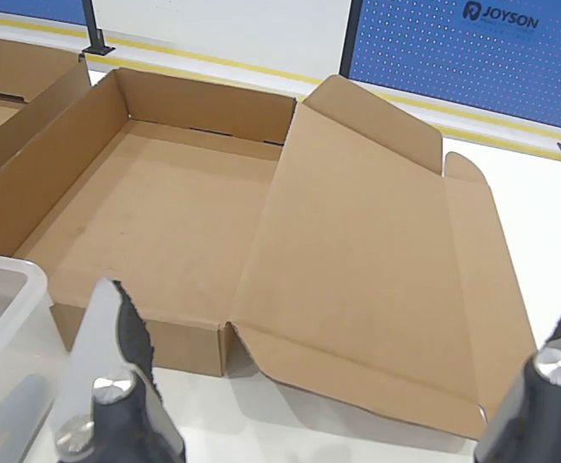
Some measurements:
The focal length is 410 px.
Is the spot at (24, 285) nearer to the point the photo was taken from than the spot at (100, 384)?
Nope.
1000 mm: is the spot at (275, 24) farther than that from the camera?
Yep.
Verify: the spot at (437, 81) has smaller depth from the camera than the spot at (94, 280).
Nope.
I'd like the distance from the camera to the spot at (250, 214). In millimetres, please. Number only.
428
